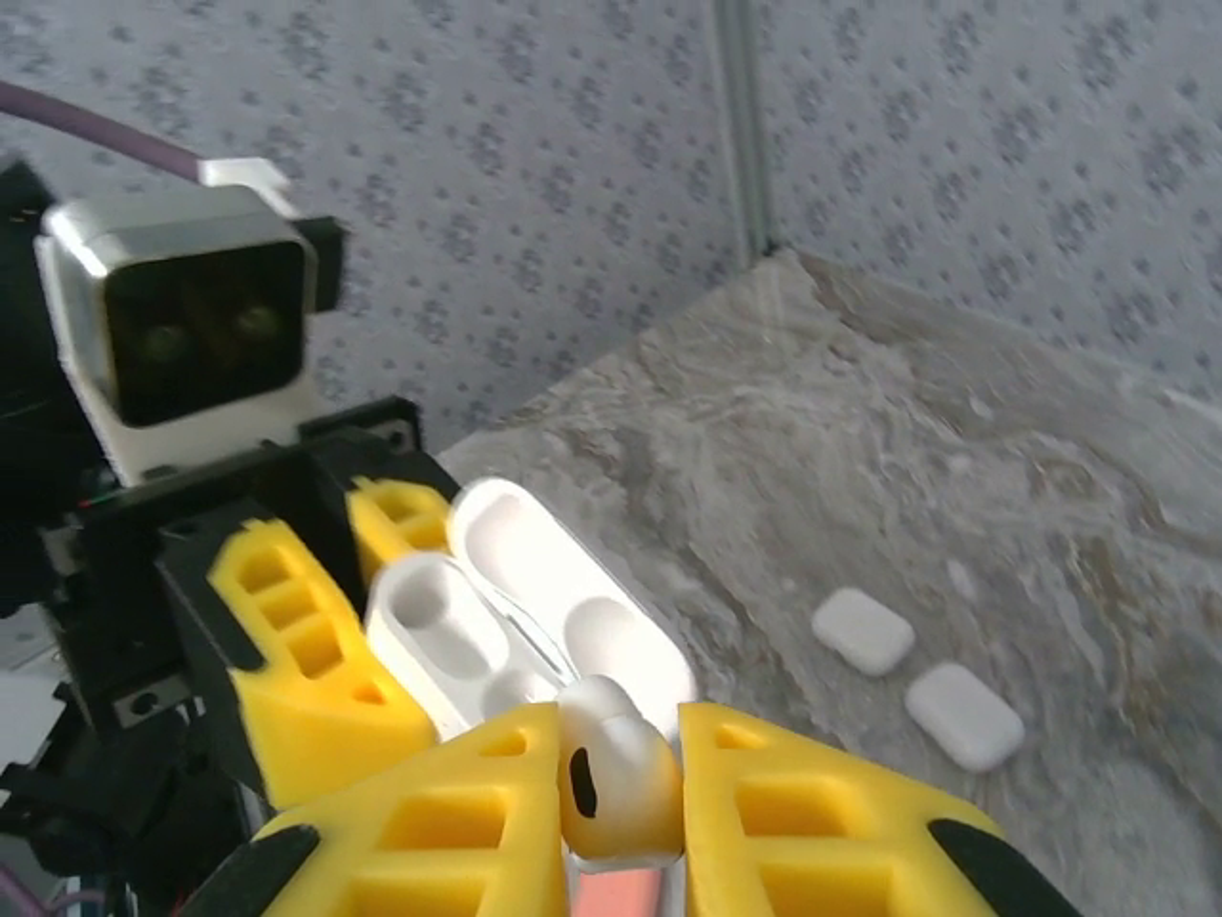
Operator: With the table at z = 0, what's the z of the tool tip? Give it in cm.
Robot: 35.1
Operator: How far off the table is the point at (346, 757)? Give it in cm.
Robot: 32.3
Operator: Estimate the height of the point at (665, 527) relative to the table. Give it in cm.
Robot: 0.0
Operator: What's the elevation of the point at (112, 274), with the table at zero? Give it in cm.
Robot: 39.8
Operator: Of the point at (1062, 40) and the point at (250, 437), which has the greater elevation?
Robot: point at (250, 437)
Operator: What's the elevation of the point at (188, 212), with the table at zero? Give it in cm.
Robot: 39.9
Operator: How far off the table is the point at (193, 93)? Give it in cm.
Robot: 35.1
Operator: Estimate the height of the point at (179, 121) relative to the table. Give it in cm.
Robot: 33.7
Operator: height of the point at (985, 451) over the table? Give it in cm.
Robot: 0.0
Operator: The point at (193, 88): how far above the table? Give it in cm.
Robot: 35.3
